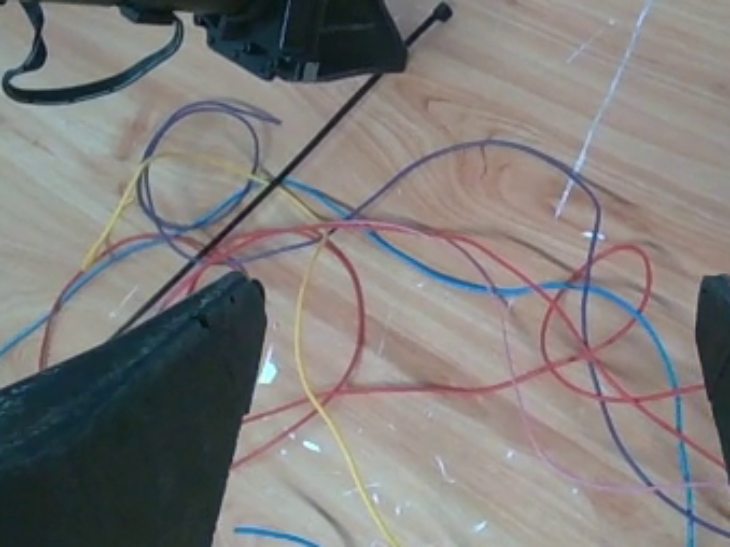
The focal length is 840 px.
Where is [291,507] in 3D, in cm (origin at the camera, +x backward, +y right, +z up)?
(-37.3, -2.9, -9.8)

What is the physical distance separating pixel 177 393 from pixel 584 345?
256 mm

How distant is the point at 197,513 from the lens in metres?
0.125

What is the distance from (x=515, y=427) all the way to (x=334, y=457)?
80 mm

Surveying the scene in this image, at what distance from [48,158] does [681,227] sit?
1.165 ft

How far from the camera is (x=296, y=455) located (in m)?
0.380

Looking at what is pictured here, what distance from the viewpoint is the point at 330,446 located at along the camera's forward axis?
37.4 cm

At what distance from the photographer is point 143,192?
0.464 meters

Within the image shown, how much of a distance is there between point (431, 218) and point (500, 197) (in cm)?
3.4

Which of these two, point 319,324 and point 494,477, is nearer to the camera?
point 494,477

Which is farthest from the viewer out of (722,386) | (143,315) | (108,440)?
(143,315)

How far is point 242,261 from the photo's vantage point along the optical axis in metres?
0.424

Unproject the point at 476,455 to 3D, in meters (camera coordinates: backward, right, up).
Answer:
(-0.347, 0.046, -0.074)

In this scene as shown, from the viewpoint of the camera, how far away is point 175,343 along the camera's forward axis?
0.115 meters

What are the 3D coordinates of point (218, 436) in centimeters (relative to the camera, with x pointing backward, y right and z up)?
(-13.4, -2.2, -2.4)

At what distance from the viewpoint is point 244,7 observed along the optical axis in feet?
1.074

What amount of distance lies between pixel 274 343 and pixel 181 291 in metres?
0.062

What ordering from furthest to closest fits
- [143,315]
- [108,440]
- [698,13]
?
[143,315] > [698,13] > [108,440]

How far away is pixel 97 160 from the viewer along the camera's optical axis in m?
0.486

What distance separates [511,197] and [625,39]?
95 millimetres

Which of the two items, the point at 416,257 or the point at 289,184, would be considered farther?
the point at 289,184

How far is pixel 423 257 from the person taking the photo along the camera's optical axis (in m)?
0.385
